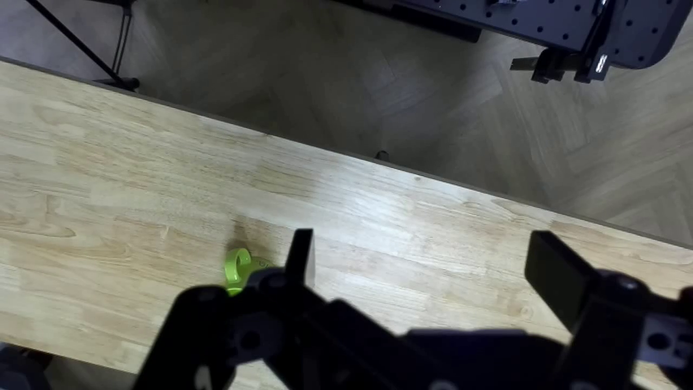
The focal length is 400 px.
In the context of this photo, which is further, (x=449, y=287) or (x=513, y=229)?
(x=449, y=287)

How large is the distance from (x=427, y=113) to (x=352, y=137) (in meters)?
0.249

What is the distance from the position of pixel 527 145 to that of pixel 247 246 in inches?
38.87

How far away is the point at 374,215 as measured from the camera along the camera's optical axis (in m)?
0.618

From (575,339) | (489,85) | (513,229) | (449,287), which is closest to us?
(575,339)

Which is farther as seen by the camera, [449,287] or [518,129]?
[518,129]

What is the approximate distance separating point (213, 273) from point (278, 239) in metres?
0.132

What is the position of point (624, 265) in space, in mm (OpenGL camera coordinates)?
(435, -108, -627)

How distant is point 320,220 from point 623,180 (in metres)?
1.145

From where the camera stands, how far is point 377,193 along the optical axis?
0.605 m

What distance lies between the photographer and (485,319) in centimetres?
67.2

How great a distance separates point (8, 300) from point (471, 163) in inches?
47.21

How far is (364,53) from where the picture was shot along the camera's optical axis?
1210 mm

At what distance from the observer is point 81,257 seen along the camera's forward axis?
0.669 m

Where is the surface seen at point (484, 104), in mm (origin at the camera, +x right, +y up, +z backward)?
(419, 286, -1229)

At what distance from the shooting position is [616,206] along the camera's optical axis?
4.305 feet

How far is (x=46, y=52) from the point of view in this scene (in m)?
1.298

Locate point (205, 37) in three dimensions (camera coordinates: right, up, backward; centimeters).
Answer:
(-44.6, 49.9, -123.7)

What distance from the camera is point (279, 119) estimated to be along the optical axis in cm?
129.0

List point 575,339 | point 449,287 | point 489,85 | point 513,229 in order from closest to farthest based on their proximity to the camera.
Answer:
point 575,339 < point 513,229 < point 449,287 < point 489,85

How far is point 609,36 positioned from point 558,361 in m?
0.561

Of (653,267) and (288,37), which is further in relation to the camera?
(288,37)

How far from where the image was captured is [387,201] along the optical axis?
60.9 cm
